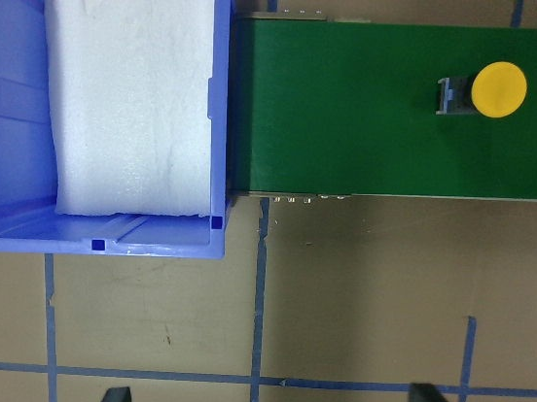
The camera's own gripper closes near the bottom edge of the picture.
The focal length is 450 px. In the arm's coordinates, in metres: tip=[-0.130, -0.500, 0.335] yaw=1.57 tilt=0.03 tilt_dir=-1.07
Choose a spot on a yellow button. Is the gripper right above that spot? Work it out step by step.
Yellow button: pixel (499, 86)
Where the gripper would land: (253, 246)
Error right in the picture ≈ 0.180 m
Error up in the picture ≈ 0.138 m
Picture right, in the arm's axes = (cos(yaw), sin(yaw)) = (cos(1.57), sin(1.57)) = (0.001, 1.000)
Picture up, in the arm's axes = (-sin(yaw), cos(yaw)) = (-1.000, 0.001)
Move = error right × picture right + error up × picture up = 0.180 × (0.001, 1.000) + 0.138 × (-1.000, 0.001) = (-0.138, 0.180) m
Target = tip + move = (-0.130, -0.500) + (-0.138, 0.180) = (-0.268, -0.320) m
Distance to move = √((-0.138)² + 0.180²) = 0.227 m
Lined up (within 0.02 m)? 0.227 ≥ 0.02, so no
